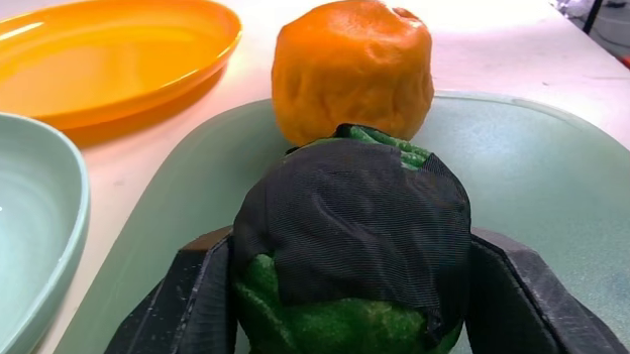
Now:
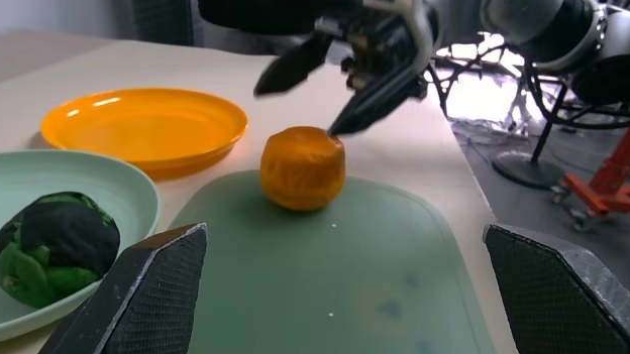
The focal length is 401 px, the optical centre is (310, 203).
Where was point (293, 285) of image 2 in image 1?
hidden
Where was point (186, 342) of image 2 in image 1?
on the gripper
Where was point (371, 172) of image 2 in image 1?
[450, 77]
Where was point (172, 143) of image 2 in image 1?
[129, 77]
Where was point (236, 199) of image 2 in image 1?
[240, 154]
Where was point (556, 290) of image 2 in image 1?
on the gripper
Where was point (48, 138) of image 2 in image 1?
out of view
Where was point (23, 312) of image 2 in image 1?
out of view
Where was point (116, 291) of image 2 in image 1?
on the gripper
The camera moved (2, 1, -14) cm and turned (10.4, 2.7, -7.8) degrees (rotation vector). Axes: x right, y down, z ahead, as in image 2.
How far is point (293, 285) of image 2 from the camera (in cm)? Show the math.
Same point in image 1: hidden, so can't triangulate
Depth by eye ~ 24.7 cm
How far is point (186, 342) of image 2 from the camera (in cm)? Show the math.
Same point in image 1: it moves with the camera, so can't triangulate
Depth by eye ~ 8.4 cm
